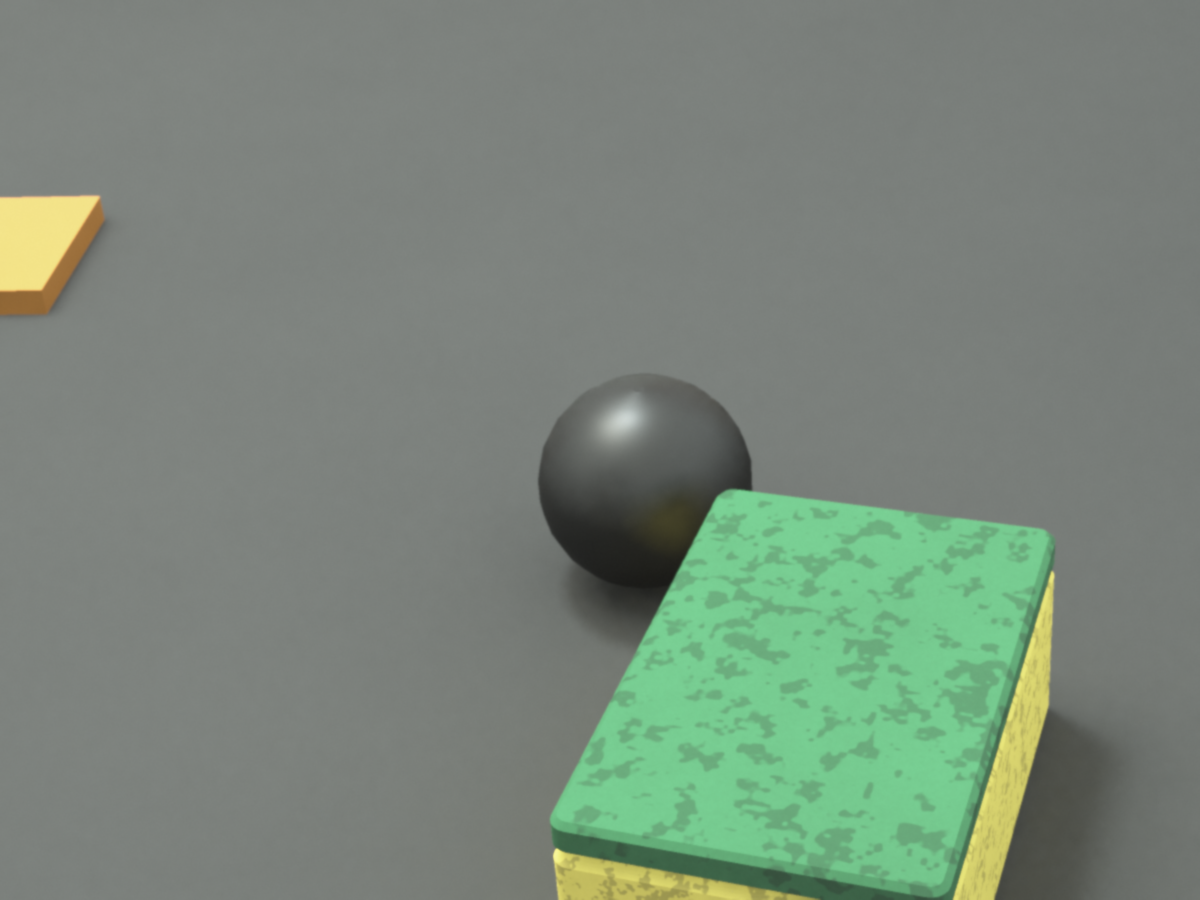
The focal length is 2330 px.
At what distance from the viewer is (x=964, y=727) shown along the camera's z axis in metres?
0.340

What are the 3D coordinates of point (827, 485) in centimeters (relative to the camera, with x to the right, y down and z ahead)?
(4.5, 0.7, 46.2)

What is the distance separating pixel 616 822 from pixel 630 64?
1.165 feet

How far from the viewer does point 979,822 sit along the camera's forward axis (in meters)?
0.334

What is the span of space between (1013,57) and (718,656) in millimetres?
320

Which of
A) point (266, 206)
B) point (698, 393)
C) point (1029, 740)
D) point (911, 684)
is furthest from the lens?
point (266, 206)

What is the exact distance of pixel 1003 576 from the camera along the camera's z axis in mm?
370

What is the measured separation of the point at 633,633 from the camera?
42.6cm

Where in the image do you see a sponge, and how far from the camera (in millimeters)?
(820, 713), 345 millimeters

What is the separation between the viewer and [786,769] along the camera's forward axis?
335mm

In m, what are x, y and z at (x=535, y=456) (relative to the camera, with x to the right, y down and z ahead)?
(-0.013, 0.001, 0.479)

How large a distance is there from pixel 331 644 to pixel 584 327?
0.122 m

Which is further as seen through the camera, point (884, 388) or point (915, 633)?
point (884, 388)

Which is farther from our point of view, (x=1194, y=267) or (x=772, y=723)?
(x=1194, y=267)

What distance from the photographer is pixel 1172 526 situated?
44.2cm

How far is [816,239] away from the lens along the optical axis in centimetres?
55.0

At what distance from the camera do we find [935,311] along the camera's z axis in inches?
20.37

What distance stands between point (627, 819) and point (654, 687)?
30 mm
